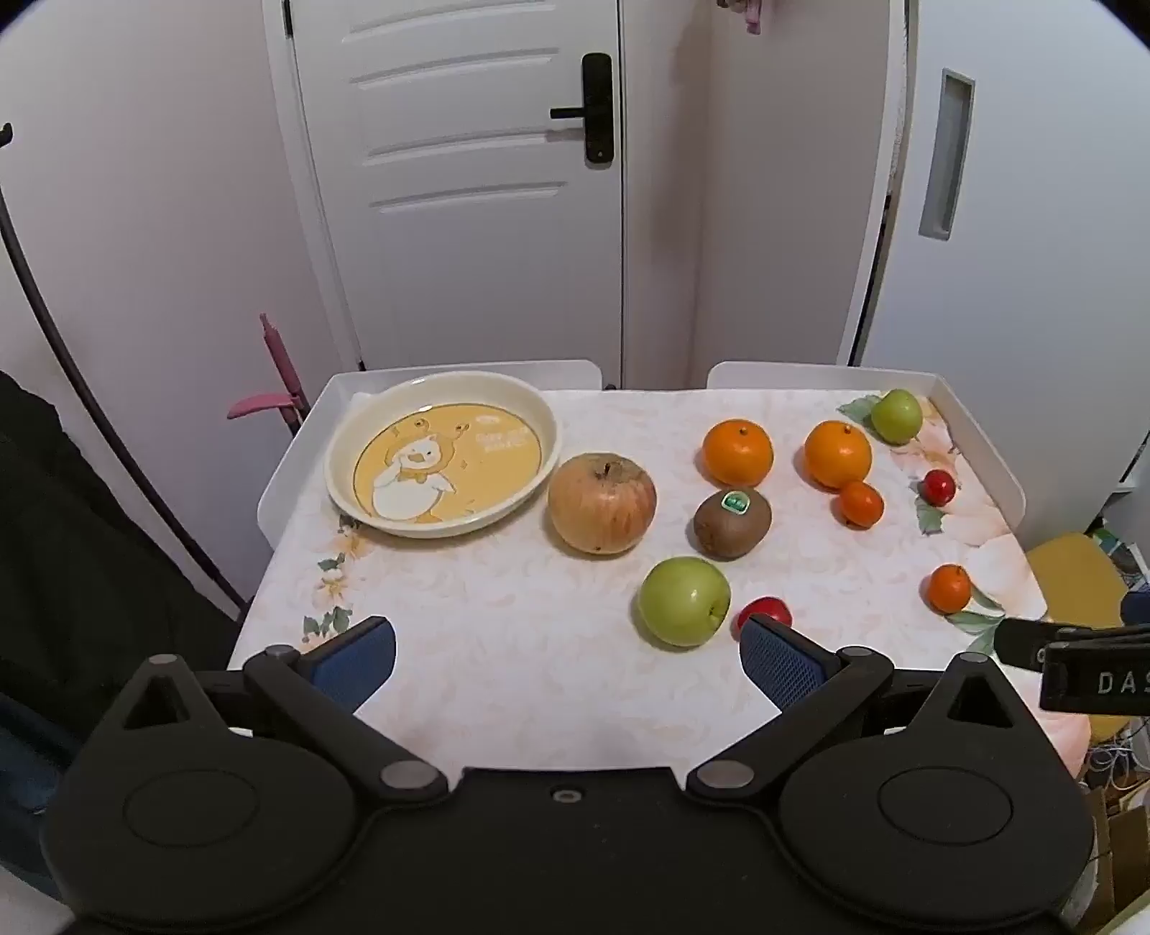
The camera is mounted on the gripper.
Q1. Which side edge of the image does the large green apple seen at (684, 595) manage to be nearer to than the smooth green apple seen at (896, 417), left or right?
A1. left

Q2. If I put my fingers on the left side of the large green apple seen at (684, 595), from the camera's view, are they between the large green apple seen at (684, 595) and the smooth green apple seen at (896, 417)?
A2. no

Q3. If the photo is trimmed a little at a time from the bottom, which of the large green apple seen at (684, 595) or the smooth green apple seen at (896, 417) gets cut off first?
A3. the large green apple

